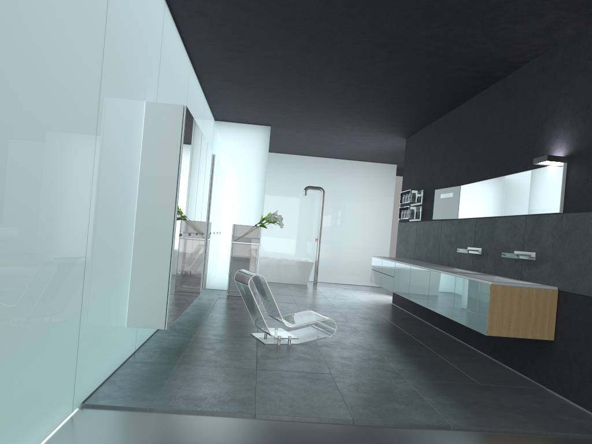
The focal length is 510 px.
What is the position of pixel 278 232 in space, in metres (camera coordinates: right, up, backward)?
(-0.53, 0.03, -15.42)

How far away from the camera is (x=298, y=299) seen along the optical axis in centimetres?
1108

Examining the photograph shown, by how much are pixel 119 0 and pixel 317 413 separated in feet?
11.7

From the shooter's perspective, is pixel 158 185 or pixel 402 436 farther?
pixel 158 185

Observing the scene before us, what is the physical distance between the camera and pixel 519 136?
21.3 feet

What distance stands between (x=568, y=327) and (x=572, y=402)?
0.72 m

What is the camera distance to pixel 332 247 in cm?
1554

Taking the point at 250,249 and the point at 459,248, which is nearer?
the point at 459,248

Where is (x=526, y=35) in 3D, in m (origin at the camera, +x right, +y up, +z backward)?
(2.52, 2.16, -5.61)

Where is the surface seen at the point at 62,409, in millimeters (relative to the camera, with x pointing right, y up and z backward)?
(-1576, -1192, -3464)

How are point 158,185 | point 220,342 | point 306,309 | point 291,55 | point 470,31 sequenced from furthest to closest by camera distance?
point 306,309
point 291,55
point 220,342
point 470,31
point 158,185

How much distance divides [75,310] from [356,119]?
7803 mm

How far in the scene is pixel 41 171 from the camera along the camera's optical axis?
282 cm

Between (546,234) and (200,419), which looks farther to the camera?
(546,234)

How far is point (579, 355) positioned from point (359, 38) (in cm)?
417

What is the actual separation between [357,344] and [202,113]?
505cm

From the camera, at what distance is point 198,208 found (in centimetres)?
665

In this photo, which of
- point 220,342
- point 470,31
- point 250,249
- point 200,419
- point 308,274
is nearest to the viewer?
point 200,419

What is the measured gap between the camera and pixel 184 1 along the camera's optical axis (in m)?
5.50

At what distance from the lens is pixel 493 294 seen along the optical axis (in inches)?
209

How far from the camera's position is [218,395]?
4.29 metres

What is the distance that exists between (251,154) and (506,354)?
712 cm

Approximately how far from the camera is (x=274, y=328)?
7.01m
